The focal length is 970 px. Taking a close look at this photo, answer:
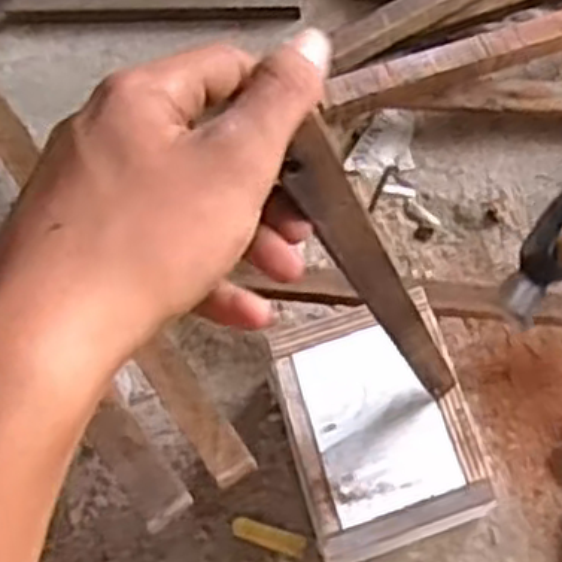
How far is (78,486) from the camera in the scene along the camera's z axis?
790mm

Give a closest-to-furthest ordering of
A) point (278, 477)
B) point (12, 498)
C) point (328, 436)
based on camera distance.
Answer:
point (12, 498) → point (328, 436) → point (278, 477)

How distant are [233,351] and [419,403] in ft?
0.601

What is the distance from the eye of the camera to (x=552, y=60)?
886 mm

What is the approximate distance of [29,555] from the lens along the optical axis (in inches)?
9.62

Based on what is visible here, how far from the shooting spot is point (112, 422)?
0.709 m

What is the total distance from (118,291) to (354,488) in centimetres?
45.1

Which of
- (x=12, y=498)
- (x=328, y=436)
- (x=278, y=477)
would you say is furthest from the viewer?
(x=278, y=477)

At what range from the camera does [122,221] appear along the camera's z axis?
255 millimetres

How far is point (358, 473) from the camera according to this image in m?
0.675

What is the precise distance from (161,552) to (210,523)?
0.131 feet

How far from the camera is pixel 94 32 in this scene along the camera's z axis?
2.895 ft

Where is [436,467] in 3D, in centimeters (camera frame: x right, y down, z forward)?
(10.6, 12.5, 67.1)

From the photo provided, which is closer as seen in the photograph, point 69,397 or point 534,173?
point 69,397

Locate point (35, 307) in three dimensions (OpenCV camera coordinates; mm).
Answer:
(-58, 6, 244)

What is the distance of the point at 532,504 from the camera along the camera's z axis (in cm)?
75.6

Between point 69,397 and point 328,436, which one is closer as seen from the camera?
point 69,397

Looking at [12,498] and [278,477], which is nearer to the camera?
[12,498]

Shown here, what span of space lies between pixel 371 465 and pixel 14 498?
1.518ft

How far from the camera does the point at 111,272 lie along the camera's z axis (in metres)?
0.251

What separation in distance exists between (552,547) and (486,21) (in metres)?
0.458

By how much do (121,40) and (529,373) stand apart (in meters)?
0.464

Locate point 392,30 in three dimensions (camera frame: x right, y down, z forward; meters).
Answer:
(0.096, -0.216, 0.817)
